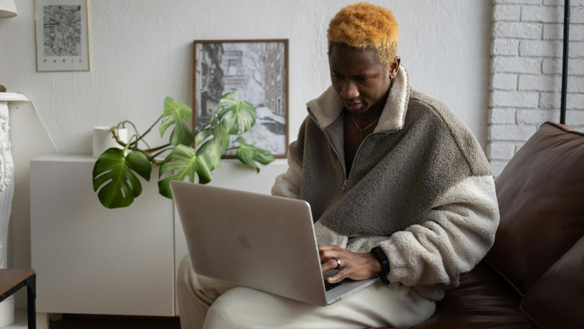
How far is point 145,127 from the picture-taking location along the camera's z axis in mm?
2590

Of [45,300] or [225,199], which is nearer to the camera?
[225,199]

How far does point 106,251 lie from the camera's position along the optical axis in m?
2.42

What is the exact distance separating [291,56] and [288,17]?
0.18 m

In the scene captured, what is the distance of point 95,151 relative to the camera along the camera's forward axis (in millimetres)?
2451

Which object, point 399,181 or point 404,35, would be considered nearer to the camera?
point 399,181

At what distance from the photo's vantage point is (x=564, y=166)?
134cm

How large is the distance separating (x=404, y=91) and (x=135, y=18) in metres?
1.60

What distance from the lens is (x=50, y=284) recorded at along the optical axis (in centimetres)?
243

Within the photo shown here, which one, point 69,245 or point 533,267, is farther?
point 69,245

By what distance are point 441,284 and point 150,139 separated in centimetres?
166

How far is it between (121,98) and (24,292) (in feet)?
3.63

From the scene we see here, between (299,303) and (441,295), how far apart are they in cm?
43

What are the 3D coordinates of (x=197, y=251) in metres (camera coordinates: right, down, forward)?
(-0.24, 0.22, 1.35)

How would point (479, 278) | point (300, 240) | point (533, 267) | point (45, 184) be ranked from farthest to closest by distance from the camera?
point (45, 184) → point (479, 278) → point (533, 267) → point (300, 240)

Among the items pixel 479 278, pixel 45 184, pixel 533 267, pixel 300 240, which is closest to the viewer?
pixel 300 240

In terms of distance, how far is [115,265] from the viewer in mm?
2430

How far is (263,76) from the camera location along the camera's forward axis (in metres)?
2.52

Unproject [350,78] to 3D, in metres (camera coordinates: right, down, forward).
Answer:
(0.16, -0.23, 1.41)

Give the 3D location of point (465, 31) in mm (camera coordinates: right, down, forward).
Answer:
(822, -628, 2494)

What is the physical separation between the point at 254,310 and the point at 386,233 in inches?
17.3

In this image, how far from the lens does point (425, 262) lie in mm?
1300

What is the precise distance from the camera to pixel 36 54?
256 cm
